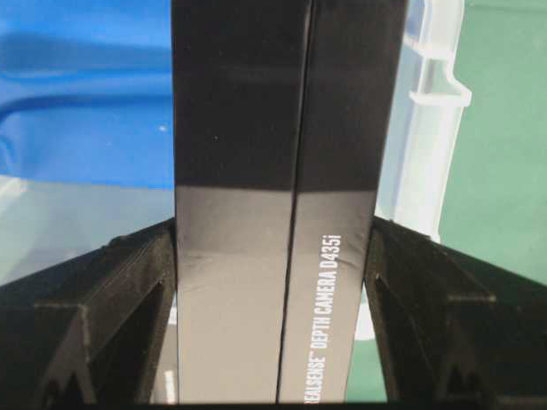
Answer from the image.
### Check if point (x=494, y=140) is closer to camera than point (x=319, y=82).
no

### Distance between point (x=405, y=347) and the box at (x=289, y=198) please
Report lengths in centimeters. Leave out the unit.
4.6

### How much distance lies between point (x=300, y=129) and point (x=83, y=204), point to point (centimeters)? Leave out the unit.
34.7

### how far away is point (x=191, y=144) from the camera in this shot
Report lengths in centimeters. Leave out the unit.
13.9

### What is the depth value of the box at (x=289, y=198) (centimeters)? Leave out the unit.
14.6

### From the camera, how far is point (x=229, y=169) (centimeters)? Leave out the unit.
14.2

